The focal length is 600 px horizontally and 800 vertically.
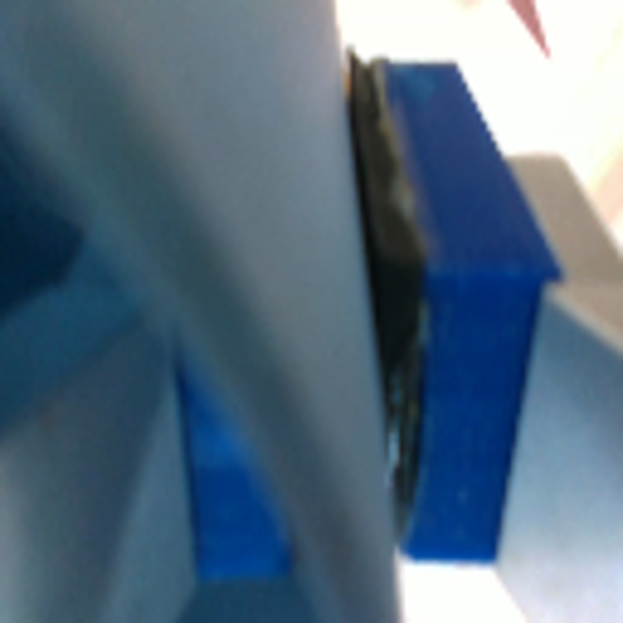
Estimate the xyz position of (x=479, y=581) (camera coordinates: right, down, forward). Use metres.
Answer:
(0.137, 0.167, 0.496)

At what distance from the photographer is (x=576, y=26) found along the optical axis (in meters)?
0.36

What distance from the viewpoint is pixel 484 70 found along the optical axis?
364 millimetres

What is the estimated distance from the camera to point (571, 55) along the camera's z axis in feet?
1.21

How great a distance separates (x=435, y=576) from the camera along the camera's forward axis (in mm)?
488

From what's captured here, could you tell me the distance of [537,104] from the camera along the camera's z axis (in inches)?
14.78

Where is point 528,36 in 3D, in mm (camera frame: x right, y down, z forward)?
(128, -121, 359)

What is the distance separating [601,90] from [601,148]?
0.093 feet

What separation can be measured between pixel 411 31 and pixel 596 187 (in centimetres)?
15.1

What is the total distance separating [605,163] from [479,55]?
0.11 metres

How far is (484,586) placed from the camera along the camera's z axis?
498 millimetres

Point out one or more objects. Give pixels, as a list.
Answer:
- blue cup (469, 318)

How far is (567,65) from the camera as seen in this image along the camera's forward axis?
1.214 feet

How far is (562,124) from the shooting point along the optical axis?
0.38 metres
